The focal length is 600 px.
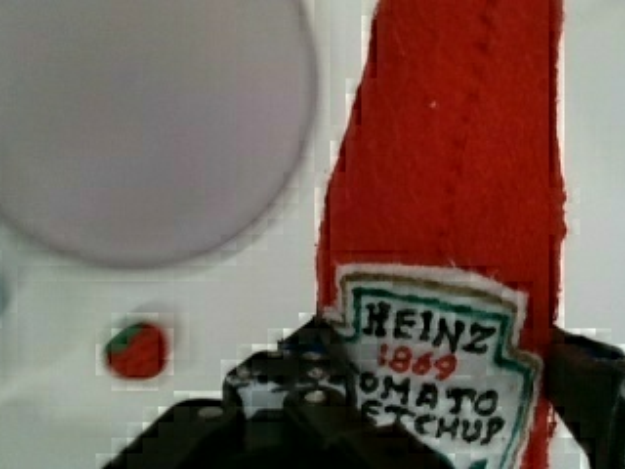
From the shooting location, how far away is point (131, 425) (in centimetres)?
40.9

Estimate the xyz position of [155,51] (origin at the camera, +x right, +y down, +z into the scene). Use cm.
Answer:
(-10.9, -12.6, 41.7)

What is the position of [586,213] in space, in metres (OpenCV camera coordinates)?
(0.184, -0.014, 0.404)

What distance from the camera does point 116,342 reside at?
1.354 feet

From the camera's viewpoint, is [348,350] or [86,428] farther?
[86,428]

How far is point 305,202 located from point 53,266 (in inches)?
7.19

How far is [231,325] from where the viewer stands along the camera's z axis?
0.413 m

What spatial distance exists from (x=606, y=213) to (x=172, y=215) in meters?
0.292

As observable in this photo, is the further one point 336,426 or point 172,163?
point 172,163

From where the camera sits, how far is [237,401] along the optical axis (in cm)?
11.0

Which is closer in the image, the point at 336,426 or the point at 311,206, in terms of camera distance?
the point at 336,426

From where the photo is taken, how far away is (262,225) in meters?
0.417

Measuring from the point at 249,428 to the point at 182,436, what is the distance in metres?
0.013

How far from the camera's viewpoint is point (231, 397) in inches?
4.38

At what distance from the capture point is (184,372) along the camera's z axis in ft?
1.351

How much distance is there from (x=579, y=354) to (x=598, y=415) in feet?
0.048

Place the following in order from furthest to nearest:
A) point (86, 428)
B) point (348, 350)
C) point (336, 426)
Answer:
point (86, 428) → point (348, 350) → point (336, 426)

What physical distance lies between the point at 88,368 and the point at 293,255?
16.0 cm

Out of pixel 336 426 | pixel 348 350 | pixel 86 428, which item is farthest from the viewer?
pixel 86 428

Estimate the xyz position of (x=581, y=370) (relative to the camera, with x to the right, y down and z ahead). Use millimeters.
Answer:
(60, 30, 134)

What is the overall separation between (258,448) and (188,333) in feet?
1.052

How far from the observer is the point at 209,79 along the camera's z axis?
41.5 cm

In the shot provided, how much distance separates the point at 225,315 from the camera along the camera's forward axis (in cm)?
41.4
